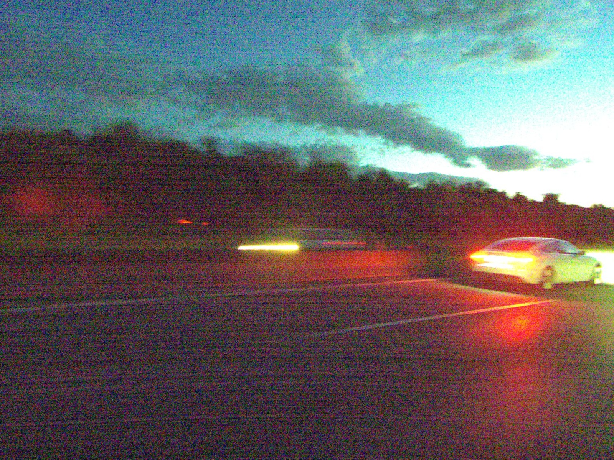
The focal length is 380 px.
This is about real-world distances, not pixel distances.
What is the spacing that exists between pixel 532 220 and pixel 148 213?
2398 inches

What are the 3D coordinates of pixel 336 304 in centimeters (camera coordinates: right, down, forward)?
(58, 143, 750)

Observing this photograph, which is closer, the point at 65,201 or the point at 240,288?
the point at 240,288

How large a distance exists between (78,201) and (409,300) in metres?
29.9

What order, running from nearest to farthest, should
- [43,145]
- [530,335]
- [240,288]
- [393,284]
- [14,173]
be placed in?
[530,335], [240,288], [393,284], [14,173], [43,145]

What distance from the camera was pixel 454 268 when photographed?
335 inches

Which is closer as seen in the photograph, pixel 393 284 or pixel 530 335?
pixel 530 335

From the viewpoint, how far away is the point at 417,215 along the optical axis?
1987 inches

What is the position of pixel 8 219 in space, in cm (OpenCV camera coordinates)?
(-2190, -71, 2739)

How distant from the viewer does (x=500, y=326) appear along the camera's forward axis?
20.0 feet

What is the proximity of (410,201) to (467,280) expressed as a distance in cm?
4930

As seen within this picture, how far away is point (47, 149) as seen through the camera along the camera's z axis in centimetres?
3145

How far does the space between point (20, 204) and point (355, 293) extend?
30048 mm

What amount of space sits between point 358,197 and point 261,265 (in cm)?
4834

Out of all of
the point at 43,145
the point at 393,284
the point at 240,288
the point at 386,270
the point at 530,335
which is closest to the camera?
the point at 530,335

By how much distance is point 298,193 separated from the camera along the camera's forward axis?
4113 cm

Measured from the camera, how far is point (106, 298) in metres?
7.57

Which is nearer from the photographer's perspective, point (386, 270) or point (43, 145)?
point (386, 270)

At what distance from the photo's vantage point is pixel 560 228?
67507mm

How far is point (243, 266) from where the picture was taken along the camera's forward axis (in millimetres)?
10055

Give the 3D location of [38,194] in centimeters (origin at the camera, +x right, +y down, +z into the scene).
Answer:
(-2029, -256, 2825)

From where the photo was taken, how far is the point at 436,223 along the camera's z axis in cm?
5155

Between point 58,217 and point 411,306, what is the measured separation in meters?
30.3
